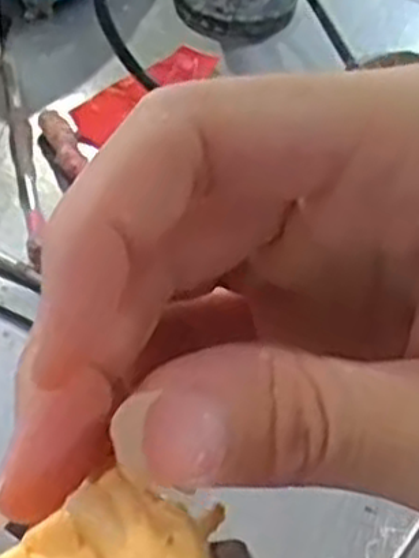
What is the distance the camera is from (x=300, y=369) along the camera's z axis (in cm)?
14.1

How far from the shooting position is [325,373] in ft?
0.463

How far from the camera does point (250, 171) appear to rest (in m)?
0.134

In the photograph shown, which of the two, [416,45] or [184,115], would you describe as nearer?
[184,115]

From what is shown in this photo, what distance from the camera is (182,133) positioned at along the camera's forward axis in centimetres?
12.9

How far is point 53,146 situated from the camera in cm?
35.4

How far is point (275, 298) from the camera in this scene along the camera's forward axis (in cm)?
17.4

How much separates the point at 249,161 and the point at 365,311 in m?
0.050

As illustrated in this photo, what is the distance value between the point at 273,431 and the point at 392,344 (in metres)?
0.046

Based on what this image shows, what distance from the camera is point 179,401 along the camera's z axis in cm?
13.4

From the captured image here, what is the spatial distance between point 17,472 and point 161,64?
31.0cm

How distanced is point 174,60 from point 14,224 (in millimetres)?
130

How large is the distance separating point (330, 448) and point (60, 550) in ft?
0.134

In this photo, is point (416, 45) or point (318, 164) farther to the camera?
point (416, 45)

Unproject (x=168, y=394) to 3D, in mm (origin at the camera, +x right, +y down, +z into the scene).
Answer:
(-6, 16, 133)

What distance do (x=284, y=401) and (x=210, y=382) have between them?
1.1cm

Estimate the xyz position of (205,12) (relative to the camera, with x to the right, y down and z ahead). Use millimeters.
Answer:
(-2, -129, 439)

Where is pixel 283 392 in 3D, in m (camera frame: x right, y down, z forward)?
(0.011, 0.016, 0.138)

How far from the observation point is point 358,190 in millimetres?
138

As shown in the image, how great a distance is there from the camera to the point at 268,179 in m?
0.135
